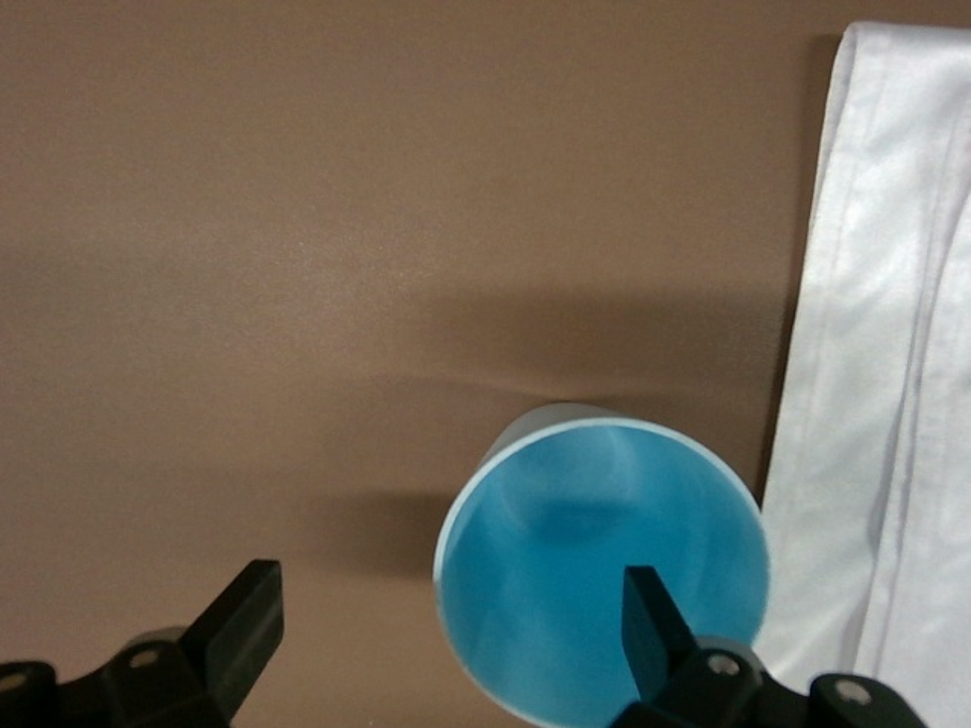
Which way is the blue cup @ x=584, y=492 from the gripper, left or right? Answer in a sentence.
In the photo, the blue cup @ x=584, y=492 is found to the right of the gripper.
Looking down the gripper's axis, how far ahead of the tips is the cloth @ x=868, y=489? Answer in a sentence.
The remaining forward travel before the fingers are even with the cloth @ x=868, y=489 is 4.7 cm.
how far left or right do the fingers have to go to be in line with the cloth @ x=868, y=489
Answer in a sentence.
I need to move sideways to line up with the cloth @ x=868, y=489, and the move is 14.6 cm to the right.
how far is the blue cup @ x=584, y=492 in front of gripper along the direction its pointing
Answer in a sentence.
The remaining forward travel before the fingers are even with the blue cup @ x=584, y=492 is 4.9 cm.
